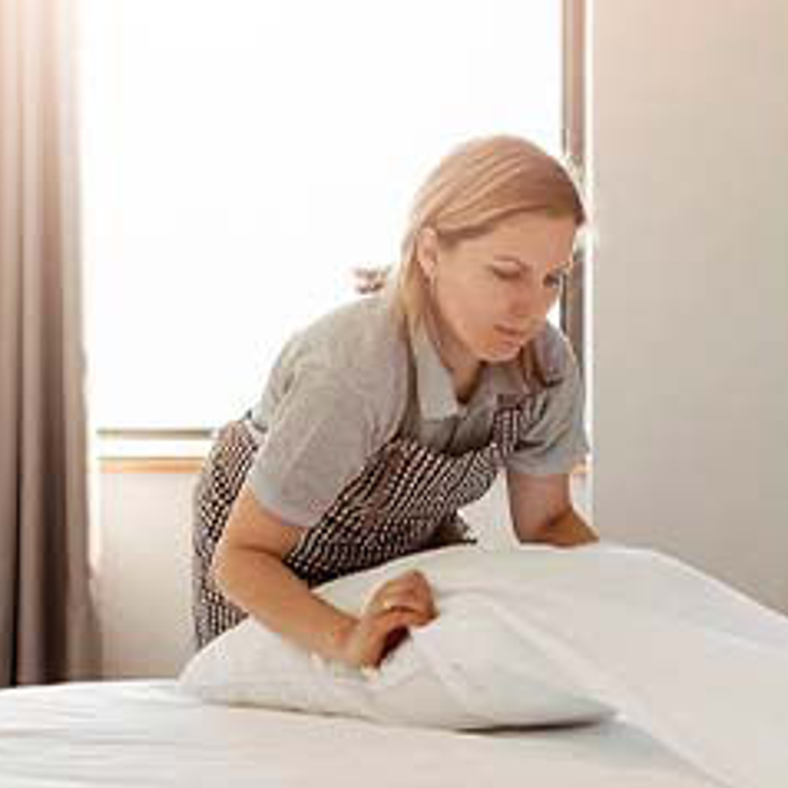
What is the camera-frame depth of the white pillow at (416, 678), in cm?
144.7
